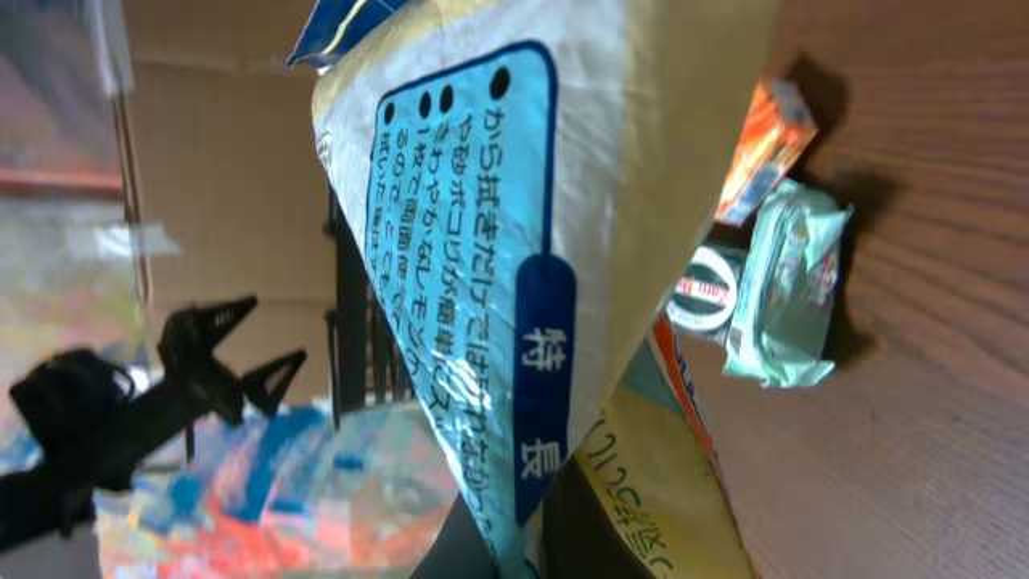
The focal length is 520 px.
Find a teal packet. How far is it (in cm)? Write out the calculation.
Location: (791, 272)
Opposite edges: (772, 386), (819, 192)
Size in the image = √((819 - 772)² + (386 - 192)²) = 200 px
Real size ≈ 10.6 cm
Distance = focal length · real size / size in the image = 520 · 10.6 / 200 = 27.6 cm
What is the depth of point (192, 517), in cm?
106.2
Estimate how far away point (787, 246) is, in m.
0.270
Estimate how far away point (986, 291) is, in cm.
21.4
